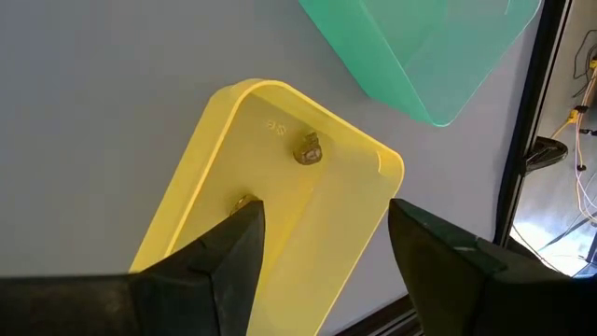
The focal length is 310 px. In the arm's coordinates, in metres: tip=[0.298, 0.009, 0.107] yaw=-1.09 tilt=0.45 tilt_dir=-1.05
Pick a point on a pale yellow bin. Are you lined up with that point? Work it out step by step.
Pale yellow bin: pixel (279, 215)
Going straight down, the gripper lands at: (239, 143)
Error right in the picture ≈ 0.030 m
Error up in the picture ≈ -0.063 m
Picture right, in the arm's axes = (cos(yaw), sin(yaw)) = (cos(-1.09), sin(-1.09)) = (0.462, -0.887)
Picture up, in the arm's axes = (-sin(yaw), cos(yaw)) = (0.887, 0.462)
Move = error right * picture right + error up * picture up = 0.030 * (0.462, -0.887) + (-0.063) * (0.887, 0.462) = (-0.042, -0.056) m
New position = tip + move = (0.298, 0.009) + (-0.042, -0.056) = (0.256, -0.047) m
Length of the move = sqrt((-0.042)^2 + (-0.056)^2) = 0.070 m
Lined up (within 0.02 m)? 0.070 >= 0.02, so no
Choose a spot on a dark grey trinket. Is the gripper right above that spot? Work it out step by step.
Dark grey trinket: pixel (308, 148)
Going straight down, the gripper lands at: (239, 143)
Error right in the picture ≈ 0.048 m
Error up in the picture ≈ -0.007 m
Picture right, in the arm's axes = (cos(yaw), sin(yaw)) = (cos(-1.09), sin(-1.09)) = (0.462, -0.887)
Picture up, in the arm's axes = (-sin(yaw), cos(yaw)) = (0.887, 0.462)
Move = error right * picture right + error up * picture up = 0.048 * (0.462, -0.887) + (-0.007) * (0.887, 0.462) = (0.016, -0.046) m
New position = tip + move = (0.298, 0.009) + (0.016, -0.046) = (0.314, -0.037) m
Length of the move = sqrt(0.016^2 + (-0.046)^2) = 0.049 m
Lined up (within 0.02 m)? 0.049 >= 0.02, so no
